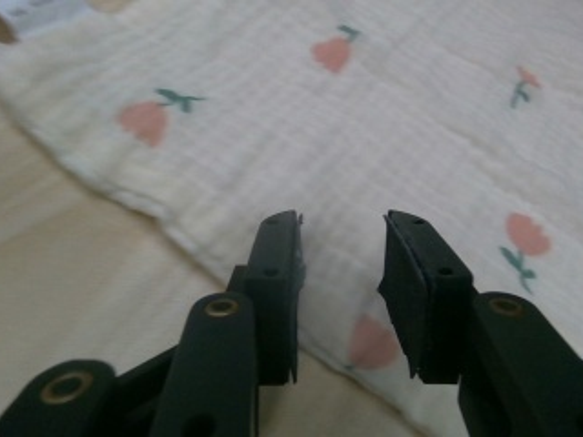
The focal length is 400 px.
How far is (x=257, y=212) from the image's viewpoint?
0.402ft

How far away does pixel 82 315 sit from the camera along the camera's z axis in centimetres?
10.1

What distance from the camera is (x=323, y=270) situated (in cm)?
11.8

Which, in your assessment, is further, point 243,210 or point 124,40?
point 124,40

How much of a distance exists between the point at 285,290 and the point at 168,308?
4.6 centimetres

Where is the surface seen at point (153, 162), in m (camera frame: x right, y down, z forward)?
(-0.042, -0.017, 0.124)

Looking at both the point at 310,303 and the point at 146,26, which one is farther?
the point at 146,26

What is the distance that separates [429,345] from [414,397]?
0.140ft

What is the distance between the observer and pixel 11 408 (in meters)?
0.053

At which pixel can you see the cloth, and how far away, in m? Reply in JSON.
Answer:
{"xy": [429, 117], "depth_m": 0.155}

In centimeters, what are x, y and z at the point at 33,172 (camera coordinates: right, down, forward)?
(-7.4, -1.3, 11.5)

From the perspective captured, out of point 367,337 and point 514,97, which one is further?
point 514,97

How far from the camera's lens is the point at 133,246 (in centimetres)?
11.1

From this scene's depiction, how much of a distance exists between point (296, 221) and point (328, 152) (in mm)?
49

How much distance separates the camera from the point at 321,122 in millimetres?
143

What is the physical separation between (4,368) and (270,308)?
6.8 centimetres

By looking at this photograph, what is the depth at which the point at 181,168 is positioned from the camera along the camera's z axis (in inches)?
4.90

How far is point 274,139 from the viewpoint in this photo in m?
0.136
